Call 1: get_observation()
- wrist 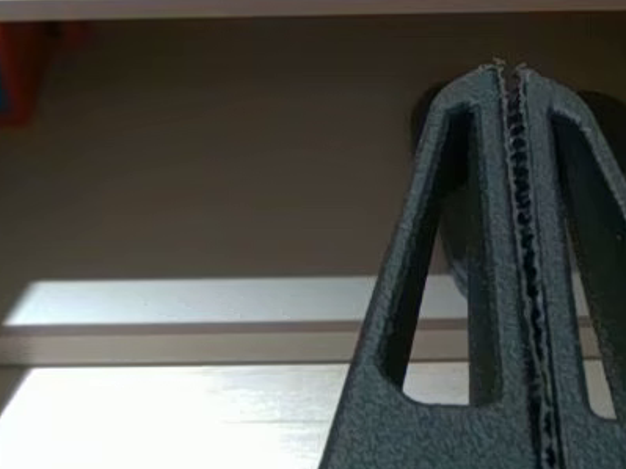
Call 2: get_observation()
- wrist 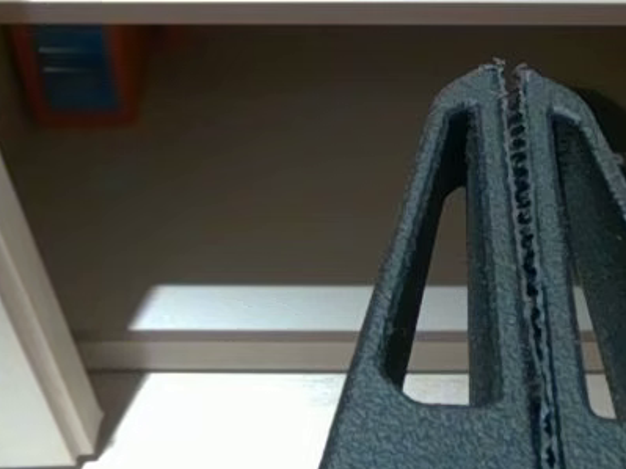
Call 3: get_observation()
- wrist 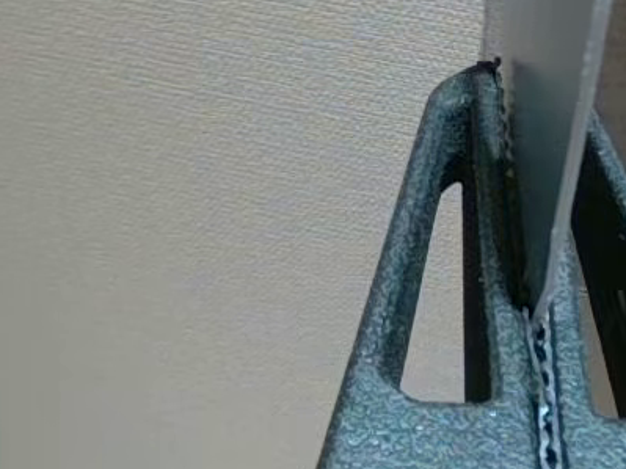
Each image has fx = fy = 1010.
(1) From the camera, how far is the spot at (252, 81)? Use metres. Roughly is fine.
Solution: 0.22 m
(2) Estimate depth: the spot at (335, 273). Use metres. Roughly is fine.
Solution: 0.25 m
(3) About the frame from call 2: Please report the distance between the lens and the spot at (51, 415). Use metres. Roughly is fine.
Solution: 0.84 m
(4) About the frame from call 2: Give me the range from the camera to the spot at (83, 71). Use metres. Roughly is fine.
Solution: 1.02 m
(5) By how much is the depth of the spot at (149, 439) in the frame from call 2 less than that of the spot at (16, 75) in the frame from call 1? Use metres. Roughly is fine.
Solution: 0.14 m
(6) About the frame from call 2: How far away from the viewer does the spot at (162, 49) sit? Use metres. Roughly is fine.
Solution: 1.14 m
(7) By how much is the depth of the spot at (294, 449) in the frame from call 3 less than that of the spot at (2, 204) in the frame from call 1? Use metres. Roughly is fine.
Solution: 0.72 m
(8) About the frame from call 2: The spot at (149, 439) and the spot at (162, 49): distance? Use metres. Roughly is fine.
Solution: 0.44 m
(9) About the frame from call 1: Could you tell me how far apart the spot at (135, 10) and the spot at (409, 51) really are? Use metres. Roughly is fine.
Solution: 0.50 m
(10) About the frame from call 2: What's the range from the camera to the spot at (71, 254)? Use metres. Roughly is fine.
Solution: 0.98 m
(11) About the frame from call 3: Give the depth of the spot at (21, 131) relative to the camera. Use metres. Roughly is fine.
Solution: 0.25 m
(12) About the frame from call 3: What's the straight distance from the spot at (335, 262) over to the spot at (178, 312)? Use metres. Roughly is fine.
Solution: 0.05 m
